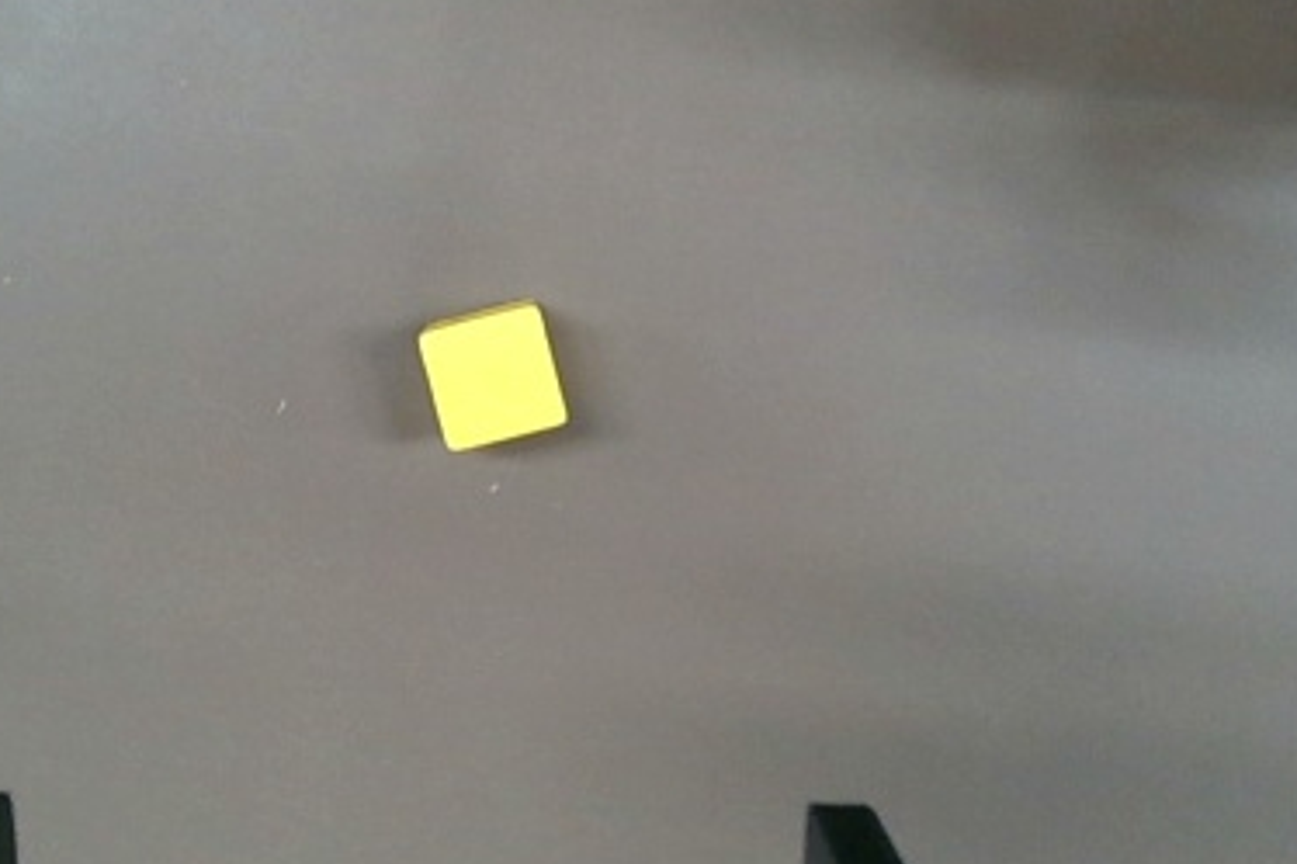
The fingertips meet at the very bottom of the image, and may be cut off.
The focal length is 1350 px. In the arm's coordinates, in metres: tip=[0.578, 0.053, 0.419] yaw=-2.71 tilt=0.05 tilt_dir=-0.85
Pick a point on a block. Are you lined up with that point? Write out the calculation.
Block: pixel (490, 369)
Going straight down, the gripper lands at: (490, 436)
Error right in the image ≈ 0.000 m
Error up in the image ≈ 0.026 m
Image right, in the arm's axes = (cos(yaw), sin(yaw)) = (cos(-2.71), sin(-2.71)) = (-0.908, -0.418)
Image up, in the arm's axes = (-sin(yaw), cos(yaw)) = (0.418, -0.908)
Move = error right × image right + error up × image up = 0.000 × (-0.908, -0.418) + 0.026 × (0.418, -0.908) = (0.011, -0.024) m
New position = tip + move = (0.578, 0.053) + (0.011, -0.024) = (0.589, 0.029) m
Length of the move = √(0.011² + (-0.024)²) = 0.026 m
Lined up (within 0.02 m)? 0.026 ≥ 0.02, so no
